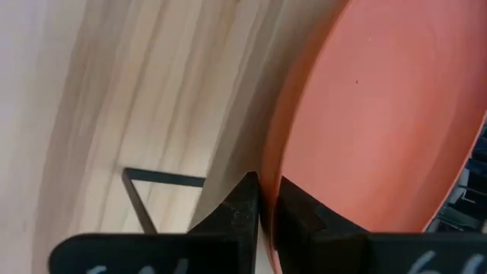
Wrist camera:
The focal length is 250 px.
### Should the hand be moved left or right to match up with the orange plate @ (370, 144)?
right

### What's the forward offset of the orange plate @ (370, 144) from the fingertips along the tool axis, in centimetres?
around 4.9 cm

